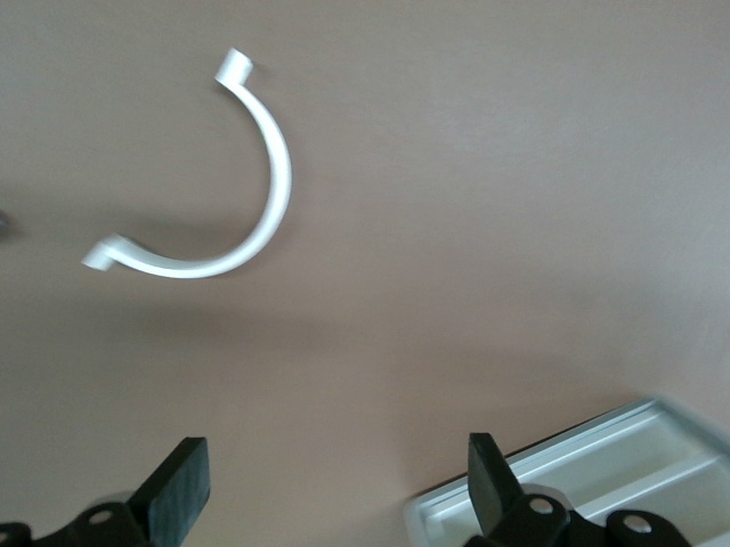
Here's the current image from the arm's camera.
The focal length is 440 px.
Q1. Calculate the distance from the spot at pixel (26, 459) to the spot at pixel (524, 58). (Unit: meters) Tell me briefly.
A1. It's about 0.548m.

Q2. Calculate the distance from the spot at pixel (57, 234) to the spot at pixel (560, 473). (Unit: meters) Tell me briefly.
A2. It's about 0.500m.

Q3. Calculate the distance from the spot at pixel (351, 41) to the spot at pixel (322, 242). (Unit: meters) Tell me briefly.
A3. It's about 0.157m.

